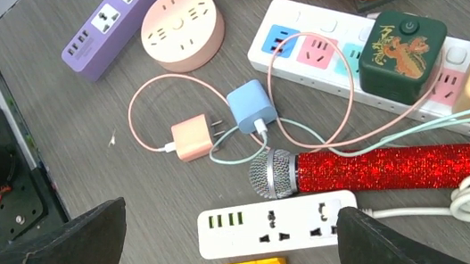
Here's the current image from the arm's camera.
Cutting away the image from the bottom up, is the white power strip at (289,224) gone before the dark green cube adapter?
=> Yes
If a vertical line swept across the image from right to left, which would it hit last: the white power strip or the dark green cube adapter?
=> The white power strip
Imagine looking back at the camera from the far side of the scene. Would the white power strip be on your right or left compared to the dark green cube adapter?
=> Right
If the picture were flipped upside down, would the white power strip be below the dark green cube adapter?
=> No
